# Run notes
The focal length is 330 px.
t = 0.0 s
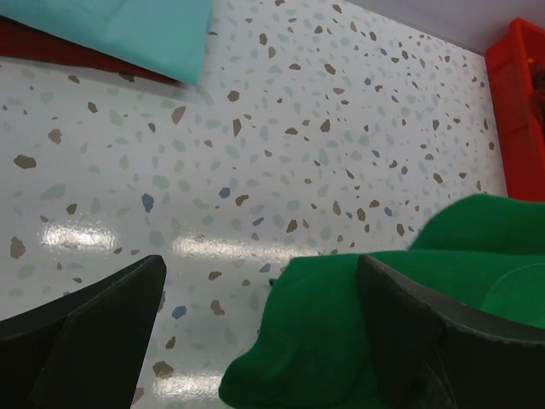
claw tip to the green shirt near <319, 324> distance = 3.7 centimeters.
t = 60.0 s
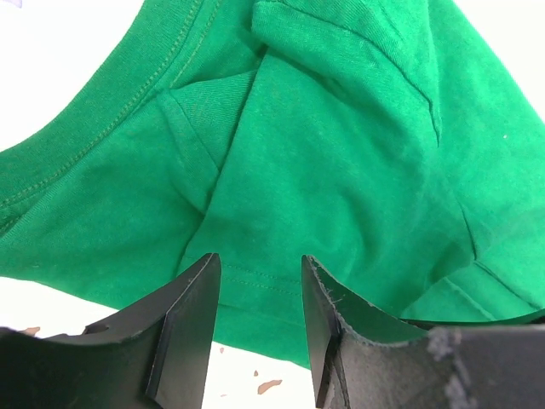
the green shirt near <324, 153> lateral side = Right.
